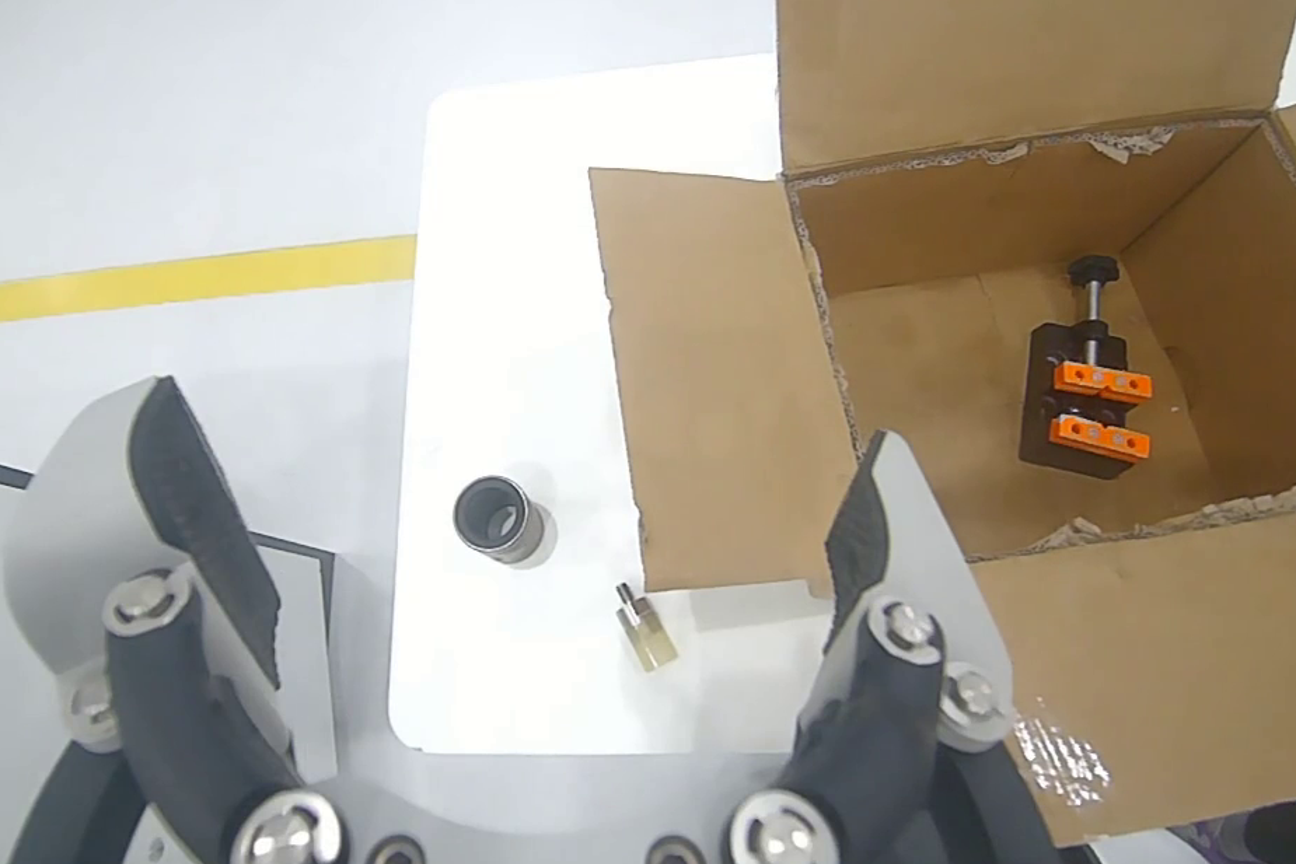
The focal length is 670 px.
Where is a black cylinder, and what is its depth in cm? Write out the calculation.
Pixel: (502, 520)
Edges: (474, 550), (526, 493)
Apparent span = √((526 − 474)² + (550 − 493)²) = 77 px
Physical span ≈ 5.0 cm
Depth = focal length × physical span ÷ apparent span = 670 × 5.0 ÷ 77 = 43.5 cm
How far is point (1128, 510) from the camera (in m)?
0.452
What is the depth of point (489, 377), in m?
0.554
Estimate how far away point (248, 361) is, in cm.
128.0
